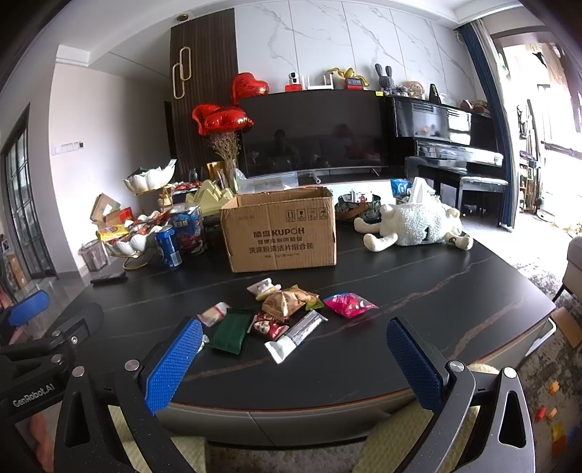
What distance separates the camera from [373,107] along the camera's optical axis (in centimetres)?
154.4

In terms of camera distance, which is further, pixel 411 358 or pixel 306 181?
pixel 306 181

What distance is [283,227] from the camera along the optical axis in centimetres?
44.7

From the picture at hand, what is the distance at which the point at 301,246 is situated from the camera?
463 mm

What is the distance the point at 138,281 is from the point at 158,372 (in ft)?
1.911

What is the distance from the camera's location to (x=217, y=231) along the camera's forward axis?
24.02 inches

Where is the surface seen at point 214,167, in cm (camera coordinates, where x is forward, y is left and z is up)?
(171.4, 67.5, 69.9)

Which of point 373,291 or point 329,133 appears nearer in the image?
point 373,291

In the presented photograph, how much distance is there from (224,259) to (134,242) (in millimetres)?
268

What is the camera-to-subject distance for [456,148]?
131.8 cm

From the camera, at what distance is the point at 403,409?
209 millimetres

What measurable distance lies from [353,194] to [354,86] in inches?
57.14

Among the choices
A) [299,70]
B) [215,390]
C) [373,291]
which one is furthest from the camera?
[299,70]

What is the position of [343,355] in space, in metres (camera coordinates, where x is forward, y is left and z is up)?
(0.275, -0.066, -0.142)

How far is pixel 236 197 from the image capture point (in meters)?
0.562

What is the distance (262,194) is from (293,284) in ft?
0.838

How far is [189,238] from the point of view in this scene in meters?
0.587
